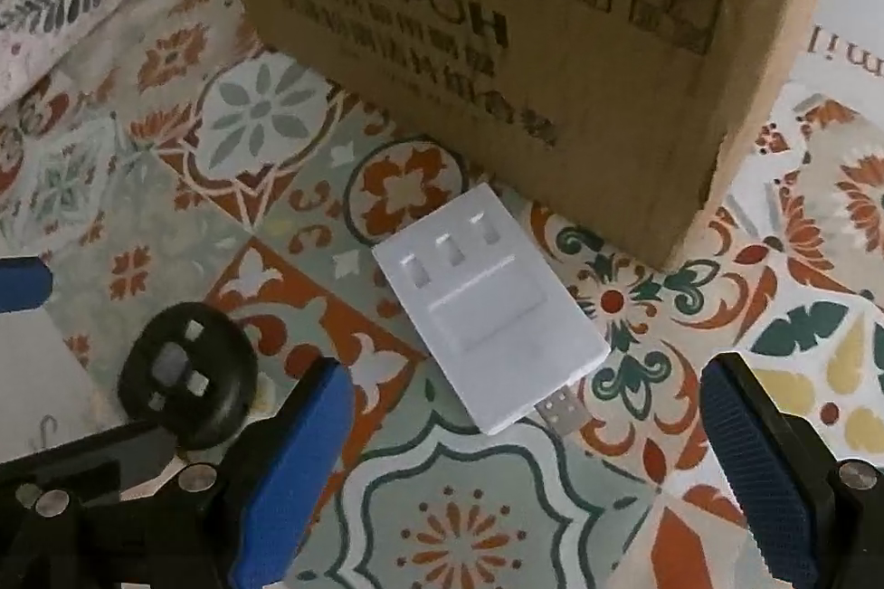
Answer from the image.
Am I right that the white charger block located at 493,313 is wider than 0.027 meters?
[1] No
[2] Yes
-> [2]
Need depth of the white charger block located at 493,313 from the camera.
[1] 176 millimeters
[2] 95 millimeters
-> [1]
